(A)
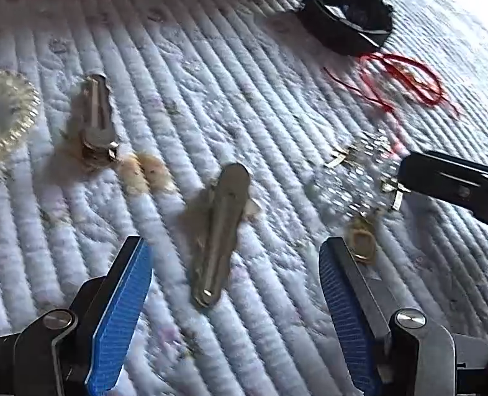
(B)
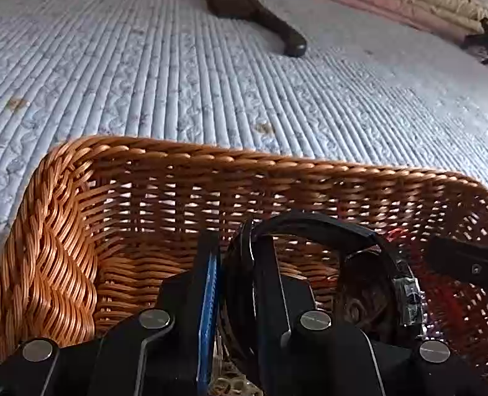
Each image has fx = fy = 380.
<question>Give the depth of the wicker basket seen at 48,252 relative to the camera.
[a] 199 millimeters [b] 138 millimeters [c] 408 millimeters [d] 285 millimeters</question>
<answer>[b]</answer>
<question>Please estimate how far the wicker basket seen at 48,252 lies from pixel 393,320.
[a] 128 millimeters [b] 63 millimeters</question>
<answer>[a]</answer>
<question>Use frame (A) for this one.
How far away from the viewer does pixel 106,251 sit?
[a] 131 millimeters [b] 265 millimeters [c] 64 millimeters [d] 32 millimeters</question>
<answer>[a]</answer>
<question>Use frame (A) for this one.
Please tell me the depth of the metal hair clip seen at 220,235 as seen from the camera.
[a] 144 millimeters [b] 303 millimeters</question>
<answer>[a]</answer>
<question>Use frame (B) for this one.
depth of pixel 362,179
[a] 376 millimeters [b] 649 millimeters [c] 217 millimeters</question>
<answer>[c]</answer>
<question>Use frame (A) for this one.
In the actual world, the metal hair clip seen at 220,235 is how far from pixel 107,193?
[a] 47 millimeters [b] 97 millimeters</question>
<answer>[a]</answer>
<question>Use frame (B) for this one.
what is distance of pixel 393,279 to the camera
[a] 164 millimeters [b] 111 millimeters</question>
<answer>[b]</answer>
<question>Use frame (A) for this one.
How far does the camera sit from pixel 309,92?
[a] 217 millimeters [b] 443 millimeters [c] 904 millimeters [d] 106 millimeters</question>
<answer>[a]</answer>
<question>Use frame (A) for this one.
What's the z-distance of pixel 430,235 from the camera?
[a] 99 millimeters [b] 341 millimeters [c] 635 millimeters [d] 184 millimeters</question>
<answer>[d]</answer>
